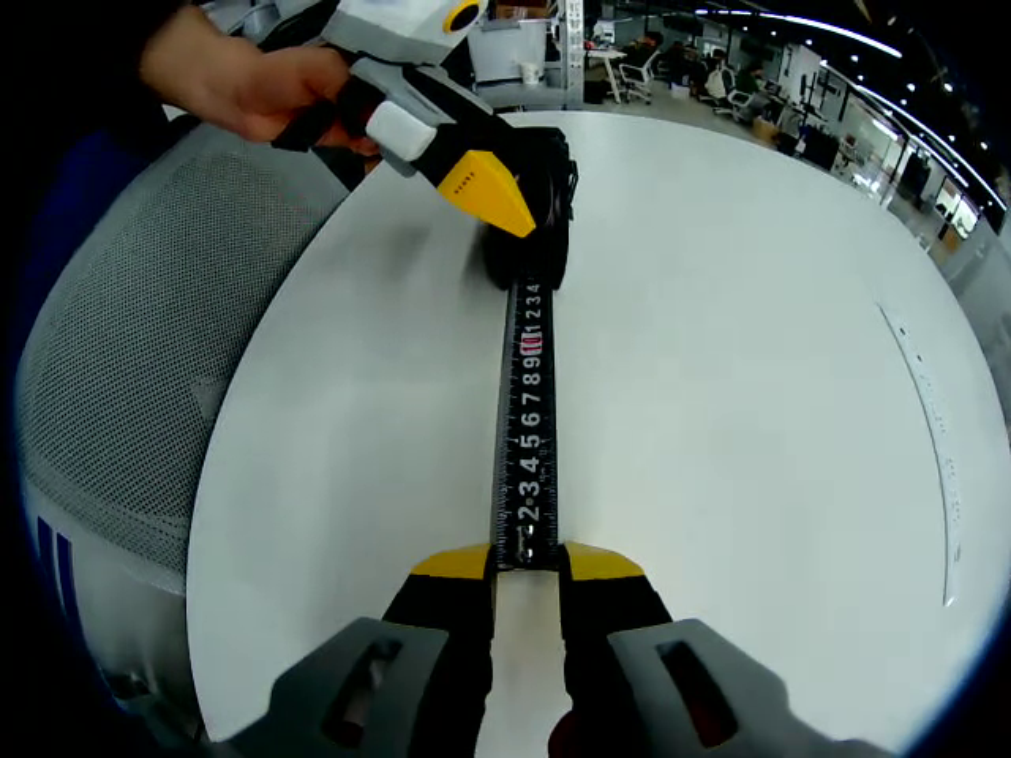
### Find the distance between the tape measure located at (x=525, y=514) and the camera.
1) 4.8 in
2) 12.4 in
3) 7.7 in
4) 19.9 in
1) 4.8 in

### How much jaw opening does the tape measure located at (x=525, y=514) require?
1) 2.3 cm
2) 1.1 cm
1) 2.3 cm

